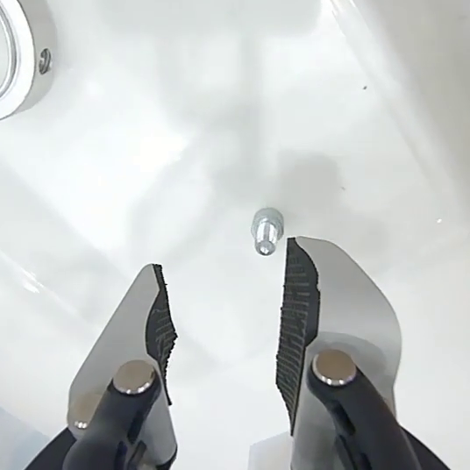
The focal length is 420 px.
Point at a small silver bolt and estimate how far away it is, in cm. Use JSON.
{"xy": [267, 228], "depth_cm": 15.9}
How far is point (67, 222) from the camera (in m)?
0.174
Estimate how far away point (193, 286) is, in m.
0.186
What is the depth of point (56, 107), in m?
0.146
